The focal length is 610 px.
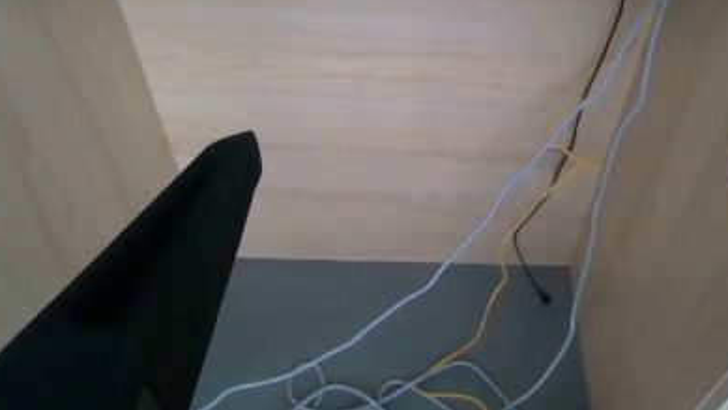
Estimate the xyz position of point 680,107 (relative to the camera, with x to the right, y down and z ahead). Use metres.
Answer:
(0.401, -0.122, 0.745)

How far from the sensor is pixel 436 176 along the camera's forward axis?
43.75 inches

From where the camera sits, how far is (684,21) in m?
0.73

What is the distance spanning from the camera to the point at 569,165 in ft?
3.46

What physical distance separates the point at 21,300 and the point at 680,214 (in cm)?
76.6

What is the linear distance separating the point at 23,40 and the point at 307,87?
0.38 meters

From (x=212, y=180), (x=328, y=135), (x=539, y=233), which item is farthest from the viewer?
(x=539, y=233)

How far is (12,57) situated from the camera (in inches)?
27.68

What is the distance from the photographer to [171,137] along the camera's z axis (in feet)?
3.56

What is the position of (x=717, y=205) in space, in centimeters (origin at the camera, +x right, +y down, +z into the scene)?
(39.5, 0.2, 65.4)

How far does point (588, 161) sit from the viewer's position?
1044mm

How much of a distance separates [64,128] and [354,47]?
385mm

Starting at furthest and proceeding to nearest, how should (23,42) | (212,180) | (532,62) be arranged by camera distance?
(532,62) > (23,42) > (212,180)

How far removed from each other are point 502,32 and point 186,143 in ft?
1.81

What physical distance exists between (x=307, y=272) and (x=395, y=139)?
0.38 meters

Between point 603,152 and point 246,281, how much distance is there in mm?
732

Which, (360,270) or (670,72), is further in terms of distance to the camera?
(360,270)

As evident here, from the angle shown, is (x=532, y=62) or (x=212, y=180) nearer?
(x=212, y=180)

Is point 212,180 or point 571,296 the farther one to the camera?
point 571,296

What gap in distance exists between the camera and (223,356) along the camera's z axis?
47.86 inches

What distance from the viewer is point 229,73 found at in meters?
0.98

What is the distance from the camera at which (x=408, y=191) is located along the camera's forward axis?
3.763 ft

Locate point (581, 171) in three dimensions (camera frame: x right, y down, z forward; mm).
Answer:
(384, -56, 1064)
